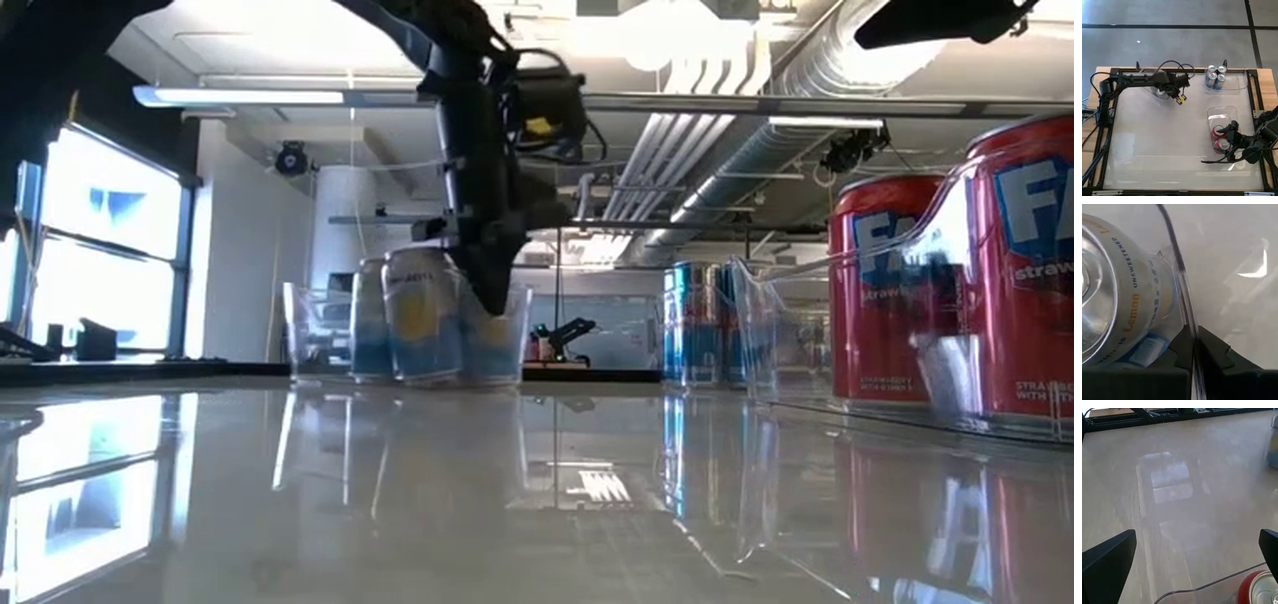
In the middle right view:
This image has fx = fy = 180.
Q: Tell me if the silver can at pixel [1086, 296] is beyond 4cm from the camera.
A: yes
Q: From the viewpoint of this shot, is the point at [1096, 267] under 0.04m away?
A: no
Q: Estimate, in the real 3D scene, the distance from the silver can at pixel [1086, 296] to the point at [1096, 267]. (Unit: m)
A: 0.015
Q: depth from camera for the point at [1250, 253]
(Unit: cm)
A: 17.1
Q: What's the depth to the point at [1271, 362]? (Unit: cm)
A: 17.8
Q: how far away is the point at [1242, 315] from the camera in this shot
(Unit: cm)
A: 17.6
